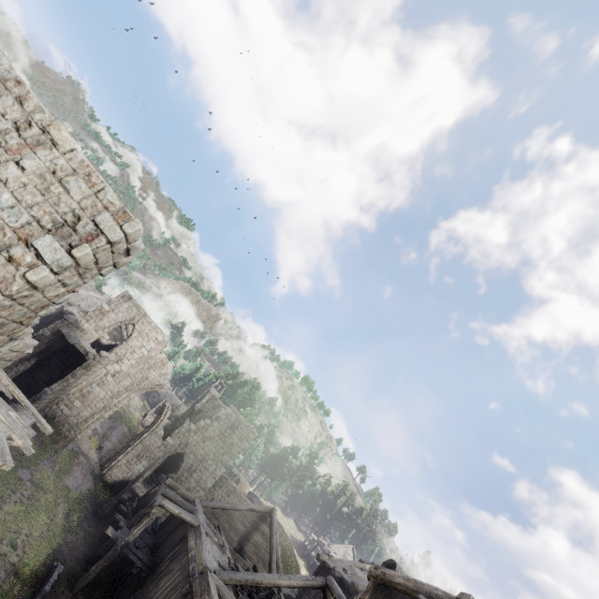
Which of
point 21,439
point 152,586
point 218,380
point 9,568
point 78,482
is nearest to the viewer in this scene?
point 21,439

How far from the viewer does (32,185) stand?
6203 millimetres

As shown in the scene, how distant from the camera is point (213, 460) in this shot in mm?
28203

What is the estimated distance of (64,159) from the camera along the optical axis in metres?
6.57

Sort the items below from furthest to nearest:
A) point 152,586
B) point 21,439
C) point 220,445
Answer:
1. point 220,445
2. point 152,586
3. point 21,439

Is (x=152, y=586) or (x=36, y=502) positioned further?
(x=36, y=502)

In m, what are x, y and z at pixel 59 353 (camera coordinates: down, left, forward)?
(4.50, 20.08, 25.05)

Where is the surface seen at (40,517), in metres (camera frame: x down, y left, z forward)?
(11.08, 13.18, 15.25)

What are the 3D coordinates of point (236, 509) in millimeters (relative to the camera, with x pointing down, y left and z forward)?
(14952, 4496, 21312)

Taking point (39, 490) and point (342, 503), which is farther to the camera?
point (342, 503)

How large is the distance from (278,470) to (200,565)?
5409cm

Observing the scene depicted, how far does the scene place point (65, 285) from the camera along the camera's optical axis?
7227mm

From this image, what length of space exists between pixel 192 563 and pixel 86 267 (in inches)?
552

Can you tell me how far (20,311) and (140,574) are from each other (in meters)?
16.1

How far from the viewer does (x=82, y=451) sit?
2444 cm

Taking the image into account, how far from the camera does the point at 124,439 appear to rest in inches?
1341

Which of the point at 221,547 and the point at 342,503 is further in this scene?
the point at 342,503

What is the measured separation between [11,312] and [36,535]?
15492mm

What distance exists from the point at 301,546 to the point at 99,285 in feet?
227

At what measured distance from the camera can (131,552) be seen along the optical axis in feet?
51.5

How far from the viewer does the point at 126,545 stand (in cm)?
1535

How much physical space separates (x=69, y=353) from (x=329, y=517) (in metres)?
71.2

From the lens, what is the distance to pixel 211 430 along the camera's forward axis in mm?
28781
